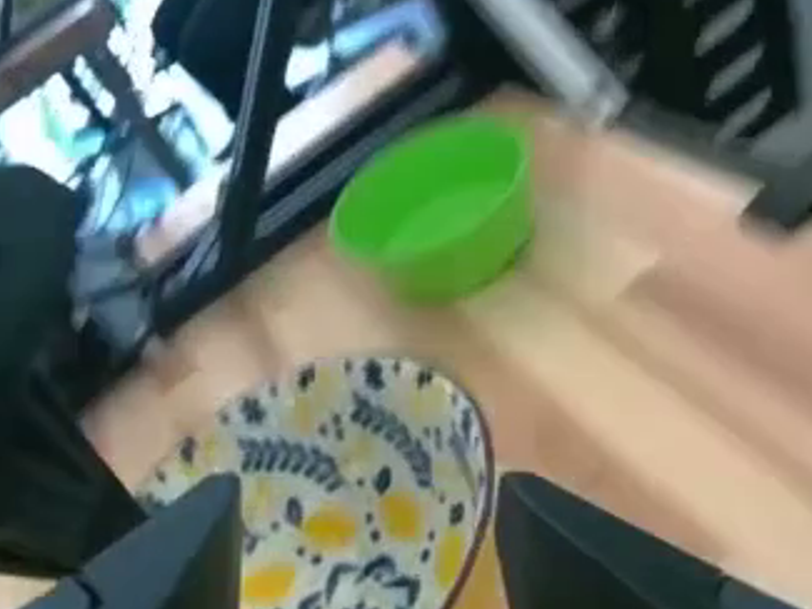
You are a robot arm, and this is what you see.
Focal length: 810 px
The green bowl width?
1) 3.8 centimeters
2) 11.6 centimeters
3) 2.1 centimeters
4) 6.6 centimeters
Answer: 2
